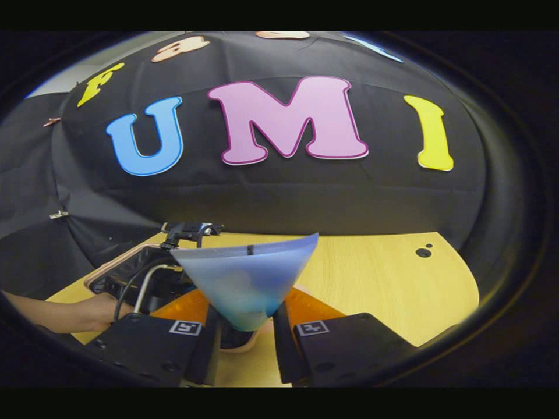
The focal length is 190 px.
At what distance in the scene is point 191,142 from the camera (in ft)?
1.371

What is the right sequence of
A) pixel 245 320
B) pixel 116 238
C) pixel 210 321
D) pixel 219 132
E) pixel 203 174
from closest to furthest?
pixel 210 321, pixel 245 320, pixel 219 132, pixel 203 174, pixel 116 238

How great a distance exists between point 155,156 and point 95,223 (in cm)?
45.6

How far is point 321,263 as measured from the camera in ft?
1.477

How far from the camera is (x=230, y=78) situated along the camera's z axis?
33.9 centimetres

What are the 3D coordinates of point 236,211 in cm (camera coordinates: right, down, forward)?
(-12.6, 0.7, 53.4)

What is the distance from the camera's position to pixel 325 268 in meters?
0.430

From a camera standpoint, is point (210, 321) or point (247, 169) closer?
point (210, 321)

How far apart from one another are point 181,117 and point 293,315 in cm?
52.8

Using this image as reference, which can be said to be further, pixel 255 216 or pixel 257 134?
pixel 255 216

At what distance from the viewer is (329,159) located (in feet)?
1.394

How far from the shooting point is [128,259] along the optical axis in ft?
1.169

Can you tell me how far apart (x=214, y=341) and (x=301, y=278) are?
0.368 meters

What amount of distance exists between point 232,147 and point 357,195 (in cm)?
35.8

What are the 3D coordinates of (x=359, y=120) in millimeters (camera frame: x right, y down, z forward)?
(207, -242, 369)

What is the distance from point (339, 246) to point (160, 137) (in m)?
0.635

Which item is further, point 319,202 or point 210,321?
point 319,202

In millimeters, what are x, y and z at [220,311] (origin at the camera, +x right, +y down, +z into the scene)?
(-32, 69, 90)

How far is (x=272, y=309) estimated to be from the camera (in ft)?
0.323

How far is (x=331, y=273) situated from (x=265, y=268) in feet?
1.288

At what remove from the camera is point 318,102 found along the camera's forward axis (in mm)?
359

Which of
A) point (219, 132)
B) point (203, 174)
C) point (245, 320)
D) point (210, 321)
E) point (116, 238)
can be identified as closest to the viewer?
point (210, 321)

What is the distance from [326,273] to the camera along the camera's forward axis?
41.4 cm
